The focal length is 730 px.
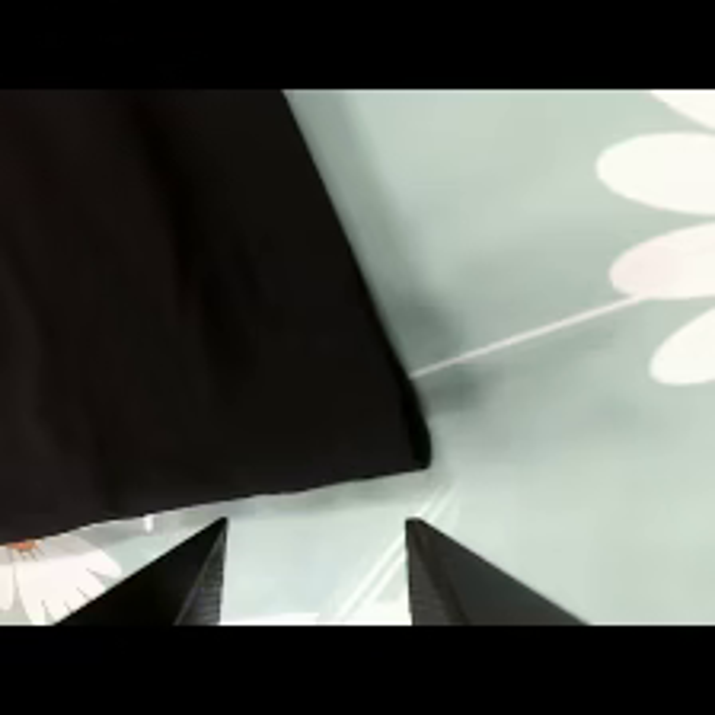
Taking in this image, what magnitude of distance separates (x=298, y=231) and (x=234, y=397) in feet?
0.19

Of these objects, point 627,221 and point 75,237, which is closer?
point 627,221

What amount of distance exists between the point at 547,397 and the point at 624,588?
56mm

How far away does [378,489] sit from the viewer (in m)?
0.22

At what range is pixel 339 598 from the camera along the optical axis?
9.66 inches

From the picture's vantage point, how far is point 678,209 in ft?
0.50

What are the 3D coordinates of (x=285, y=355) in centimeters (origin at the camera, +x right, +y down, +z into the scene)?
(-0.7, -1.2, 20.9)

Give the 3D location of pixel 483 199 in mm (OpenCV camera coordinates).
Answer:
(41, -46, 172)

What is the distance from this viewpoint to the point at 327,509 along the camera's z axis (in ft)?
0.76

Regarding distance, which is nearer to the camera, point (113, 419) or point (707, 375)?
point (707, 375)

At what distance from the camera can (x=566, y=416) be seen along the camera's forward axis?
0.598ft

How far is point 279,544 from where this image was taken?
249 mm

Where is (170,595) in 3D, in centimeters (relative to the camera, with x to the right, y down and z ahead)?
(-2.7, 3.8, 14.2)

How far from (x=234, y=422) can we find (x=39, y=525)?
124 millimetres

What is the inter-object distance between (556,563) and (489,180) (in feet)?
0.34

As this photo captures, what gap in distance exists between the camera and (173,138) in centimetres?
19.8

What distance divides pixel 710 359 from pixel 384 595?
12.2cm

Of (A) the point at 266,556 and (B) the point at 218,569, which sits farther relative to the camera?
(A) the point at 266,556

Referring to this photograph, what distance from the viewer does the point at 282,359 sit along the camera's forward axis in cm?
21.0

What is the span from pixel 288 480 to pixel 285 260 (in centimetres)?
6.9

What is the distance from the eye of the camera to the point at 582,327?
0.17 metres
